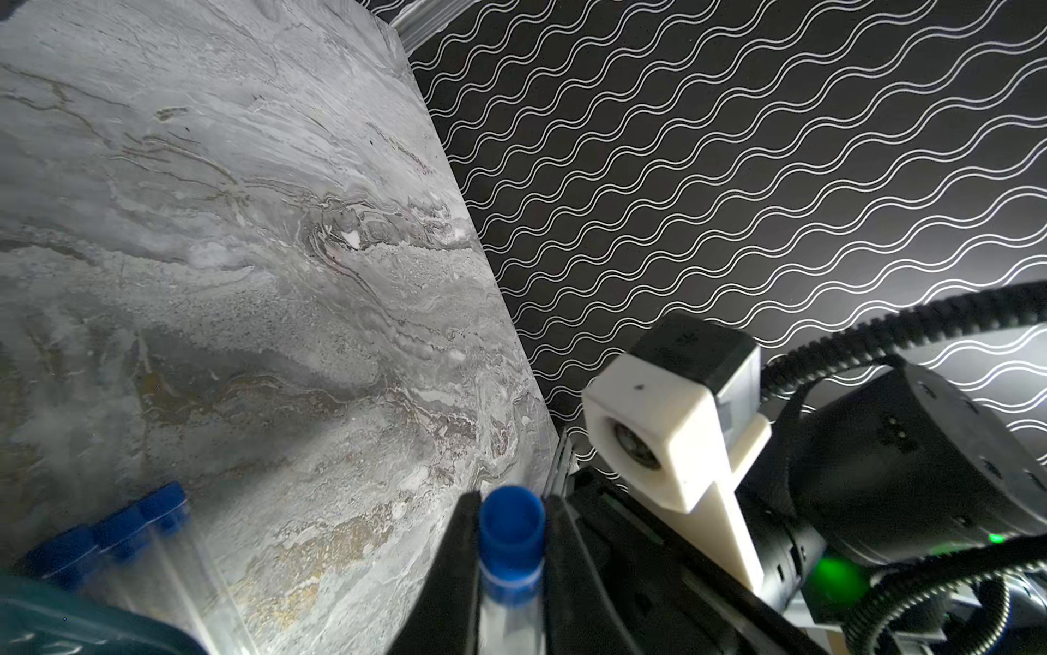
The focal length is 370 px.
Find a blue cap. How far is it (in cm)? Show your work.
Position in the image: (510, 510)
Endpoints: (479, 545), (544, 545)
Apparent span = 544 − 479 = 65 px
Actual span ≈ 1.3 cm
Distance = focal length × actual span / apparent span = 370 × 1.3 / 65 = 7.4 cm
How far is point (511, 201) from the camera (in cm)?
65.1
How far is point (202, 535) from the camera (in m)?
0.189
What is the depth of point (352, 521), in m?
0.265
